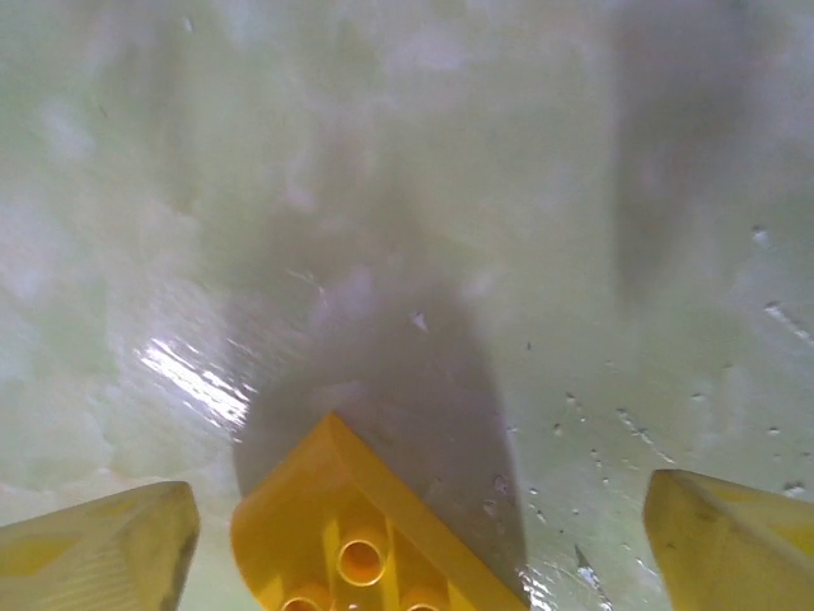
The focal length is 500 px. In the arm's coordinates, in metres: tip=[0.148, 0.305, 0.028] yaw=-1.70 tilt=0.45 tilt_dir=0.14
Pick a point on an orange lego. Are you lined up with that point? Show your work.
Orange lego: at (332, 535)
Going straight down, the gripper lands at: (429, 469)
Gap right in the picture ~ -0.017 m
Gap up in the picture ~ -0.006 m
Picture right, in the arm's axes = (cos(yaw), sin(yaw)) = (cos(-1.70), sin(-1.70)) = (-0.129, -0.992)
Picture up, in the arm's axes = (-sin(yaw), cos(yaw)) = (0.992, -0.129)
Move = gap right * picture right + gap up * picture up = -0.017 * (-0.129, -0.992) + (-0.006) * (0.992, -0.129) = (-0.004, 0.018) m
New position = tip + move = (0.148, 0.305) + (-0.004, 0.018) = (0.144, 0.323) m
Length of the move = sqrt((-0.004)**2 + 0.018**2) = 0.018 m
Lined up (within 0.02 m)? 0.018 < 0.02, so yes
